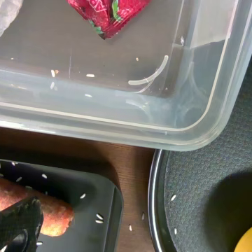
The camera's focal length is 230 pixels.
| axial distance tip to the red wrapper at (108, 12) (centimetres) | 11.4 |
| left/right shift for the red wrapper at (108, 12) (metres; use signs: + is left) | 0.033 |
